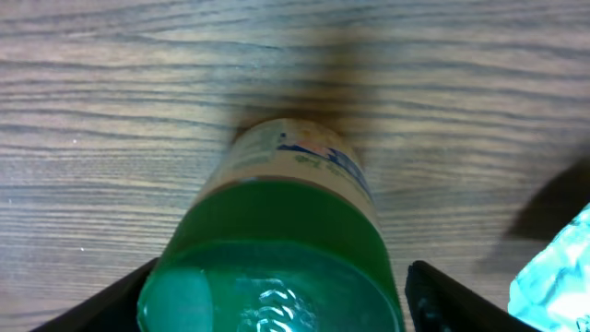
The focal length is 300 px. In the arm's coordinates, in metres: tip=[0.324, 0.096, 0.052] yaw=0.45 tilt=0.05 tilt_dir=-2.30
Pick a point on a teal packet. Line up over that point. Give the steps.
Teal packet: at (562, 272)
Spot straight below the gripper: (298, 182)
Gap right in the picture ≈ 0.113 m
Gap up in the picture ≈ -0.023 m
Picture right, in the arm's axes = (cos(yaw), sin(yaw)) = (cos(0.45), sin(0.45)) = (0.900, 0.435)
Picture up, in the arm's axes = (-sin(yaw), cos(yaw)) = (-0.435, 0.900)
Move = gap right · picture right + gap up · picture up = 0.113 · (0.900, 0.435) + (-0.023) · (-0.435, 0.900) = (0.112, 0.028) m
Goal = tip + move = (0.324, 0.096) + (0.112, 0.028) = (0.436, 0.124) m
Distance to move = √(0.112² + 0.028²) = 0.115 m
Already lined up (within 0.02 m)? 0.115 ≥ 0.02, so no
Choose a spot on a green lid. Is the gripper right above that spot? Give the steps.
Green lid: at (277, 249)
Spot straight below the gripper: (298, 182)
Gap right in the picture ≈ -0.002 m
Gap up in the picture ≈ 0.028 m (measured parallel to the ground, though from here the point appears below the landing spot)
Picture right, in the arm's axes = (cos(yaw), sin(yaw)) = (cos(0.45), sin(0.45)) = (0.900, 0.435)
Picture up, in the arm's axes = (-sin(yaw), cos(yaw)) = (-0.435, 0.900)
Move = gap right · picture right + gap up · picture up = -0.002 · (0.900, 0.435) + 0.028 · (-0.435, 0.900) = (-0.014, 0.024) m
Goal = tip + move = (0.324, 0.096) + (-0.014, 0.024) = (0.310, 0.120) m
Distance to move = √((-0.014)² + 0.024²) = 0.028 m
Lined up (within 0.02 m)? 0.028 ≥ 0.02, so no
